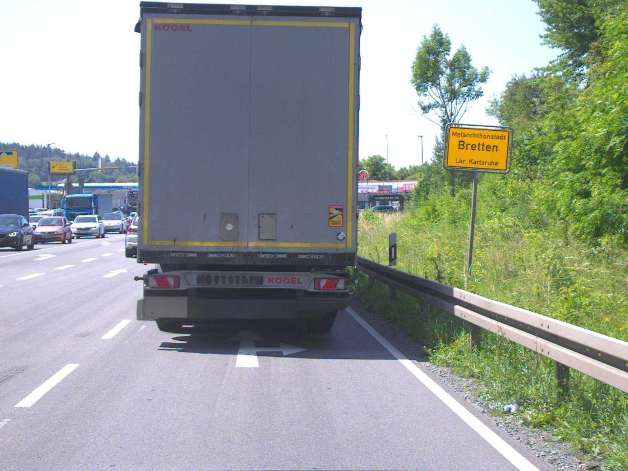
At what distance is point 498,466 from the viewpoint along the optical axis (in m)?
8.47

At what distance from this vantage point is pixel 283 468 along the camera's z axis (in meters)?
8.39

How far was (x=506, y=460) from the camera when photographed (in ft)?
28.6

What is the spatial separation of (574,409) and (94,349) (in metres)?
6.91

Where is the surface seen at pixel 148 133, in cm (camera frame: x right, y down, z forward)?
(-184, -113, 1494)

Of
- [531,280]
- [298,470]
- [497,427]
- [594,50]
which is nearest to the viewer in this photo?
[298,470]

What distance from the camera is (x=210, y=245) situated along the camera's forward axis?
15189 millimetres

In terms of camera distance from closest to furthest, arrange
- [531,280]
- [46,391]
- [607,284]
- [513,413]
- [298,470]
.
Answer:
1. [298,470]
2. [513,413]
3. [46,391]
4. [607,284]
5. [531,280]

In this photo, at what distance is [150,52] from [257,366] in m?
3.65

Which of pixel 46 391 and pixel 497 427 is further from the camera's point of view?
pixel 46 391

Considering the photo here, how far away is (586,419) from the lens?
9678 millimetres

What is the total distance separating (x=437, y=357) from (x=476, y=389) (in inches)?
113

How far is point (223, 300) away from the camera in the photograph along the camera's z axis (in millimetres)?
15931

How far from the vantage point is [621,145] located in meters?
20.9

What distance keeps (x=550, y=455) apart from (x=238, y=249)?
6.73 m

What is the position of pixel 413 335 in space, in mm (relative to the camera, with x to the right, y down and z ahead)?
(1367, 1371, 18543)

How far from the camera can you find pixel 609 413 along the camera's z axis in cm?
912

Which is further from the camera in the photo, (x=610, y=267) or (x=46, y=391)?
(x=610, y=267)

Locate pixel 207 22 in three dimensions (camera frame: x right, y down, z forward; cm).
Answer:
(-121, -239, 1519)

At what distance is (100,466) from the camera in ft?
27.2

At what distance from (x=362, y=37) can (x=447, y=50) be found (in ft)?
150

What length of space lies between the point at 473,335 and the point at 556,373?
4.31 m

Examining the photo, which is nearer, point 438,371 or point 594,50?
point 438,371
